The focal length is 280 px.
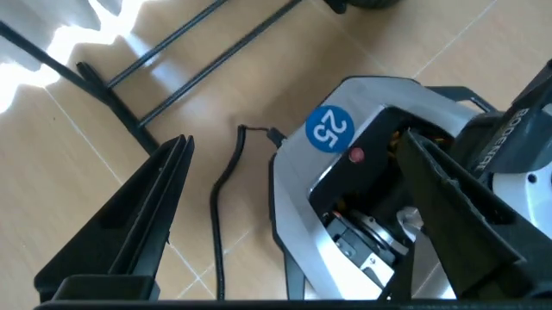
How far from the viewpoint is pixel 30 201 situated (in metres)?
0.83

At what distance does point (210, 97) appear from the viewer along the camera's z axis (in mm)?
870

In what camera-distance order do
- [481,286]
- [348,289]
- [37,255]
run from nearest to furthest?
[481,286], [348,289], [37,255]

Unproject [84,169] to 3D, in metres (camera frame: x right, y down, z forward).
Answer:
(-0.562, 0.043, 0.852)

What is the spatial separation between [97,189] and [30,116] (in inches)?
12.66

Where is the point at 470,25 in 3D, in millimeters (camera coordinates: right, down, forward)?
(664, -429, 910)

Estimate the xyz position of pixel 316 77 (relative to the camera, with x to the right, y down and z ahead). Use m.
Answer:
(0.151, -0.250, 0.894)

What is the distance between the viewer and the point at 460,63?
88.7 cm

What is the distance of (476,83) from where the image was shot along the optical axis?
34.48 inches

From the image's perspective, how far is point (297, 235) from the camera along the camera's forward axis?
55.1cm

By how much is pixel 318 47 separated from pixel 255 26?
0.724 feet

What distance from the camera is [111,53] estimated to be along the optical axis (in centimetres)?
89.6

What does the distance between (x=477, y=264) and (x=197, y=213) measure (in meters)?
0.75

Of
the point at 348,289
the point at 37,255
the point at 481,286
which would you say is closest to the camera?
the point at 481,286

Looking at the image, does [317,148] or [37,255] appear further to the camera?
[37,255]

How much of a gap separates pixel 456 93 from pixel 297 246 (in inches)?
19.18

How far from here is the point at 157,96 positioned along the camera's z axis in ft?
2.87

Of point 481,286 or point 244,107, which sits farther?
point 244,107

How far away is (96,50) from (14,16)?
19.1cm

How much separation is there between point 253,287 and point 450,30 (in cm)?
101.6

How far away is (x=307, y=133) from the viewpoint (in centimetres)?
57.5

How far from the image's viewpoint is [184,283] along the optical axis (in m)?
0.76

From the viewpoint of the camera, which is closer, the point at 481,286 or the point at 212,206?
the point at 481,286
